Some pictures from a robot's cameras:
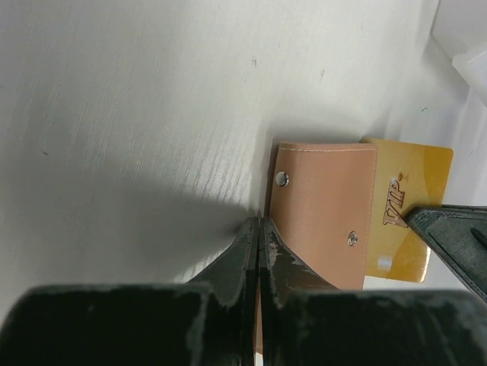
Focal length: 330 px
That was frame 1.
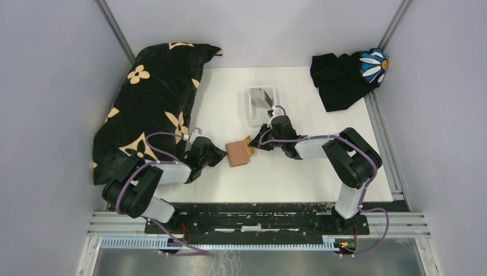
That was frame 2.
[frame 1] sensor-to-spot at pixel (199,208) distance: 0.132 m
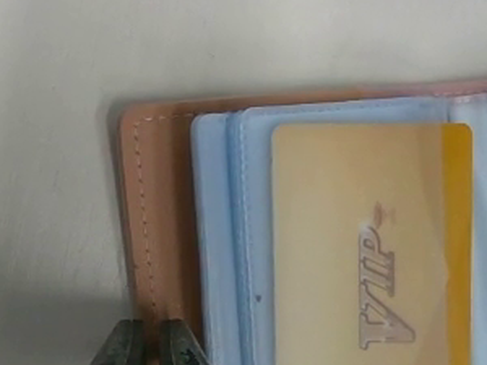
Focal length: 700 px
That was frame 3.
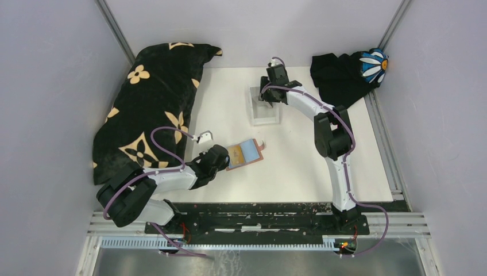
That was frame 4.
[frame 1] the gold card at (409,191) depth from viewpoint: 0.186 m
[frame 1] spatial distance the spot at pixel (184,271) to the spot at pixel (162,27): 0.090 m
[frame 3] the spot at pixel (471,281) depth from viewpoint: 0.179 m
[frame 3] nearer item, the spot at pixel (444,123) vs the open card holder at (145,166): the open card holder at (145,166)
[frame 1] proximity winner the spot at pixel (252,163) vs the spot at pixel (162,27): the spot at pixel (162,27)
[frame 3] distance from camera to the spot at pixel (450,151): 0.175 m
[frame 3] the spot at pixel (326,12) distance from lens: 0.174 m
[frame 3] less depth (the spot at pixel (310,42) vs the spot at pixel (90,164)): the spot at pixel (90,164)
